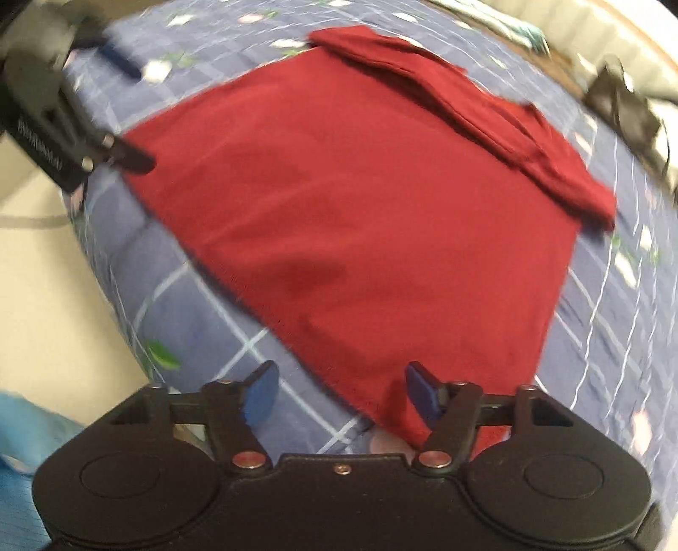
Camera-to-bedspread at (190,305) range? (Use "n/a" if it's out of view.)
Approx. 18.2 centimetres.
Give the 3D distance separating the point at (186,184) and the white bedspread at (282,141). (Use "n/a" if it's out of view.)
n/a
